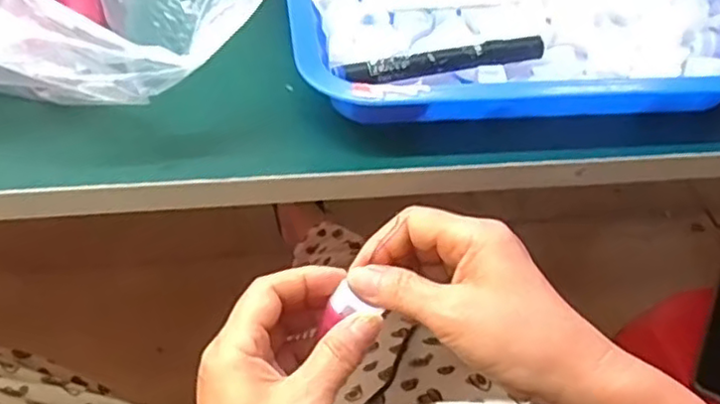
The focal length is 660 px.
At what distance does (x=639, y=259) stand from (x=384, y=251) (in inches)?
44.74

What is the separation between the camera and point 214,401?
0.286 metres

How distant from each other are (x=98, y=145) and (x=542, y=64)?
27.2 centimetres

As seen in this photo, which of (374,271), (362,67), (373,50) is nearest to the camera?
(374,271)

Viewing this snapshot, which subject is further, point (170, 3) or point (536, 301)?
point (170, 3)

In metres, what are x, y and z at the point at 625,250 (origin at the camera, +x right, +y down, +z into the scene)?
(0.535, 0.101, 1.325)

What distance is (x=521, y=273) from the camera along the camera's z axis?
30.9 cm

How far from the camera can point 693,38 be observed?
43.2cm

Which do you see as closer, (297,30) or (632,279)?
(297,30)

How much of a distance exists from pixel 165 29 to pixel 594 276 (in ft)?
3.746

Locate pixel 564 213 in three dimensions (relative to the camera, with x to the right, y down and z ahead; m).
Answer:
(0.409, 0.027, 1.320)

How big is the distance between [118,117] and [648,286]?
120.8 centimetres

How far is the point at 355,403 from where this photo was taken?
53.4cm

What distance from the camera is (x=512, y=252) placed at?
1.026 ft

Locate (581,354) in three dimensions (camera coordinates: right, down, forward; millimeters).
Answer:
(100, 70, 293)

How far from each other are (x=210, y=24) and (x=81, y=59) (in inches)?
2.69

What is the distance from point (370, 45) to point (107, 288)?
1.037 meters

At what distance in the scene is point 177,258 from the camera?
131.3 cm

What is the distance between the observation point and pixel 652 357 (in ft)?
2.008

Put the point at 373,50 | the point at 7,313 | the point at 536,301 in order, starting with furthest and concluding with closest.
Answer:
the point at 7,313
the point at 373,50
the point at 536,301

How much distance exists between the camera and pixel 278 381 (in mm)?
296

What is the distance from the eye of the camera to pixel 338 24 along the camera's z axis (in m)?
0.434

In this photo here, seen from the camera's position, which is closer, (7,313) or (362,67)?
(362,67)
